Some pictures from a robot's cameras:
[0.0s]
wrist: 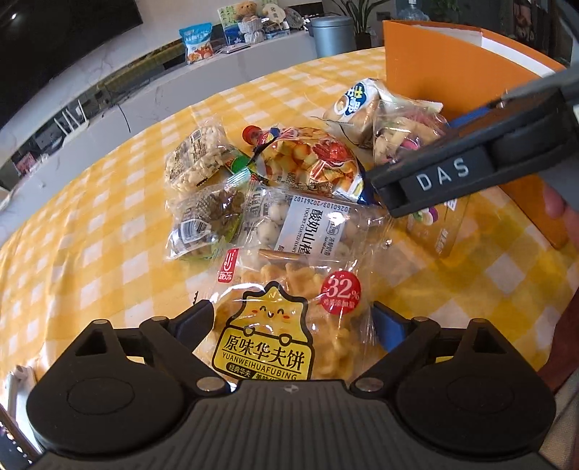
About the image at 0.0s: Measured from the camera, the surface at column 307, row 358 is 11.6cm away.
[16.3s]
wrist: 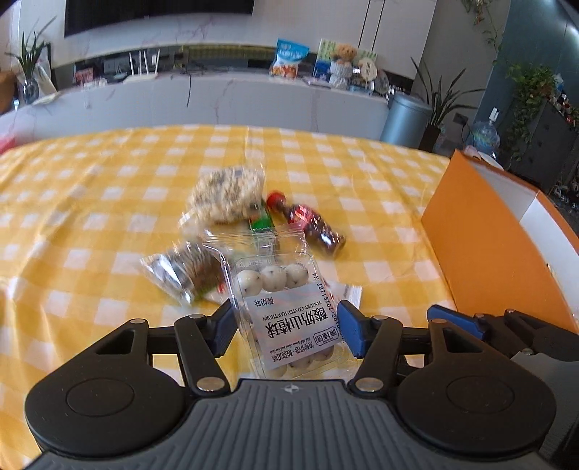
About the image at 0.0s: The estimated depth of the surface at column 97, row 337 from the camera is 7.3cm.
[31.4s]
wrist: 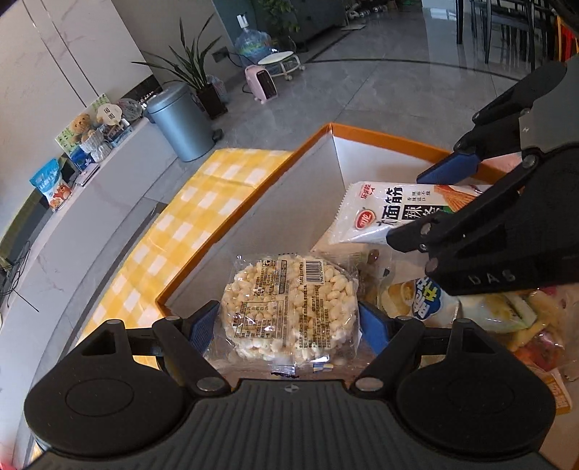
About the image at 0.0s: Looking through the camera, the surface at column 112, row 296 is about 21.0cm away.
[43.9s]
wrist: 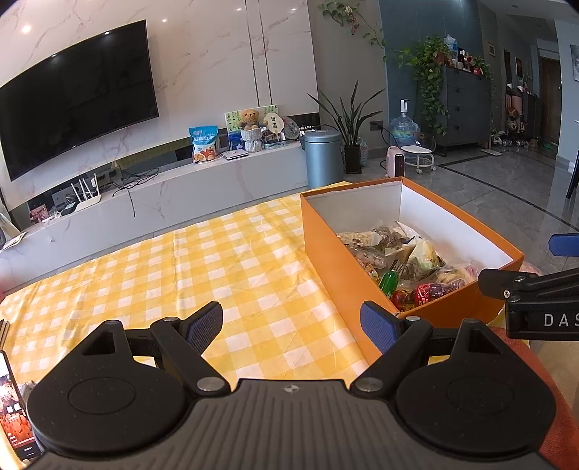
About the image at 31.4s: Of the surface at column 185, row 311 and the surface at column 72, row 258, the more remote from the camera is the surface at column 72, row 258.
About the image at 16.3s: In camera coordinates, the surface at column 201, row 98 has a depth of 124.6cm.
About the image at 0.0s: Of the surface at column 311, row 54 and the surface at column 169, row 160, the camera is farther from the surface at column 311, row 54.
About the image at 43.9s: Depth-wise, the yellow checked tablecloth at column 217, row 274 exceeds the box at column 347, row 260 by 17.2cm.
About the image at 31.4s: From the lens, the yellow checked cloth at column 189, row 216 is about 37.0cm away.
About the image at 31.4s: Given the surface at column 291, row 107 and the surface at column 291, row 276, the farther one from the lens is the surface at column 291, row 107.
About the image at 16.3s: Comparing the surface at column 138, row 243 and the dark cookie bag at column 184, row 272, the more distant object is the surface at column 138, row 243.
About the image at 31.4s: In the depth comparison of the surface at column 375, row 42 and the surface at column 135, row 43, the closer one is the surface at column 135, row 43.
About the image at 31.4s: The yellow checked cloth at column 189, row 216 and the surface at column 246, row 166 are 11.5cm apart.
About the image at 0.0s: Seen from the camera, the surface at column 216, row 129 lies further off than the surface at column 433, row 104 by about 9.3cm.
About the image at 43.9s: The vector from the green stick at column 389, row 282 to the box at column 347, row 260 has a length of 7.3cm.
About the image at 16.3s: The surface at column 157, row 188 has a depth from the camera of 30.9cm.
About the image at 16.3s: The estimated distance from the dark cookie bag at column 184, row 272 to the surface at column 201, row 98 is 138.7cm.
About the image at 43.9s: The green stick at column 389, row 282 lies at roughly 31.8cm from the camera.
